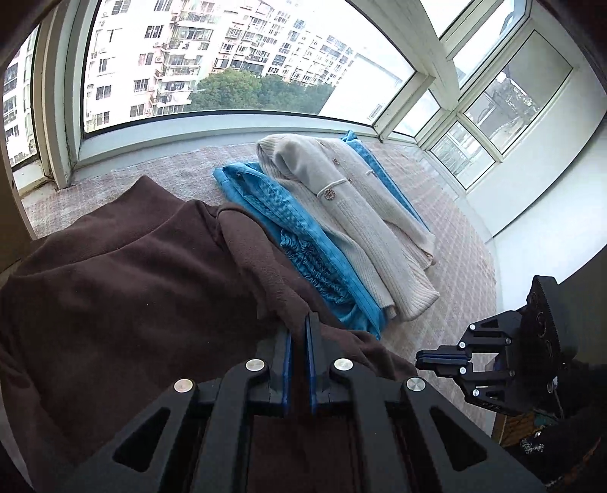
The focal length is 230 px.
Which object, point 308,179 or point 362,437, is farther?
point 308,179

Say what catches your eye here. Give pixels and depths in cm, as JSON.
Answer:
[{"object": "brown garment", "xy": [125, 288], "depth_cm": 13.4}]

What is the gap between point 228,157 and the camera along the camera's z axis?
0.299 metres

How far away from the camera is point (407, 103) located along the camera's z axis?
60.5cm

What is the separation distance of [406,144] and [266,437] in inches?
50.00

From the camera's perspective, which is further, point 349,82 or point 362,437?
point 349,82

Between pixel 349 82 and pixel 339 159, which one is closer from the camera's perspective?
pixel 339 159

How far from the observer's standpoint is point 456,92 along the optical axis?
0.747 m

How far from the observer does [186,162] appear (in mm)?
259

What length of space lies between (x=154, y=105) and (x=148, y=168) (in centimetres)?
11.1

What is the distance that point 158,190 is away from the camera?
199mm

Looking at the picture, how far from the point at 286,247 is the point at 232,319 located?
0.283 feet

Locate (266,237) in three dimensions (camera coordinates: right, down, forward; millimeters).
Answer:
(-25, -15, 177)

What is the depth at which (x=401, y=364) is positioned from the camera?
0.551ft

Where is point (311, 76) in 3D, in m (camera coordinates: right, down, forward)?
(0.026, -0.377, 0.380)

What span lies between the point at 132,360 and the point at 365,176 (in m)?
0.347

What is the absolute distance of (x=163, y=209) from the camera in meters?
0.191

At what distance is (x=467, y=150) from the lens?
109.8 cm
